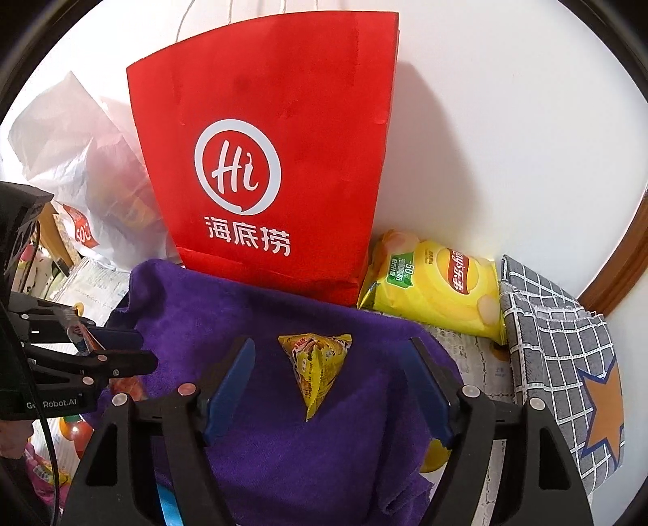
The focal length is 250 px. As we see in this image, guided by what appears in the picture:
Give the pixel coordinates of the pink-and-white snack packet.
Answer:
[87,338]

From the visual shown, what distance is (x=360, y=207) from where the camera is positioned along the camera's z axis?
16.9 cm

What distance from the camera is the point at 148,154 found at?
0.558ft

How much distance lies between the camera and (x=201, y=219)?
21.9 centimetres

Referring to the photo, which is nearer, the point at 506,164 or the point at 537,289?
the point at 506,164

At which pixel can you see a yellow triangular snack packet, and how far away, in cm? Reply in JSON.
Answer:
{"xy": [316, 368], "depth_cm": 17.0}

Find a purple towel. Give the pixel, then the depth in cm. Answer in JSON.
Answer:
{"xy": [203, 308], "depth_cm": 25.4}

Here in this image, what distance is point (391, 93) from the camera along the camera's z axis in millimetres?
107

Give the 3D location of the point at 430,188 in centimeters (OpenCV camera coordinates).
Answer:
(11.7, -10.1, 25.9)

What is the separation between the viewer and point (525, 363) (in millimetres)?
174

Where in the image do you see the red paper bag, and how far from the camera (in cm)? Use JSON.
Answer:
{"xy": [276, 162], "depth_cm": 16.0}

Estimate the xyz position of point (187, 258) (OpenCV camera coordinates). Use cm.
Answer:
(-17.3, -2.1, 26.8)

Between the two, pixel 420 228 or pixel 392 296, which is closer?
pixel 392 296

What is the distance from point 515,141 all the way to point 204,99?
0.981 ft

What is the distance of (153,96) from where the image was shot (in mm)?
126

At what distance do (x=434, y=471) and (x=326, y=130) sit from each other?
27.5 cm

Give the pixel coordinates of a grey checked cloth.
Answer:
[559, 344]

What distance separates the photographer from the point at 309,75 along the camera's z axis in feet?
0.36

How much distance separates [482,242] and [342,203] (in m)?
0.23

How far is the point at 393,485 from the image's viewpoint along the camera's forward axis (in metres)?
0.13

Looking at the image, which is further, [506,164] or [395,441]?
[506,164]

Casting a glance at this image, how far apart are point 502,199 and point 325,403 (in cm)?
29.9

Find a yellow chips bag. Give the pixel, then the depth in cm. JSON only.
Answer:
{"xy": [438, 291], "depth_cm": 24.5}
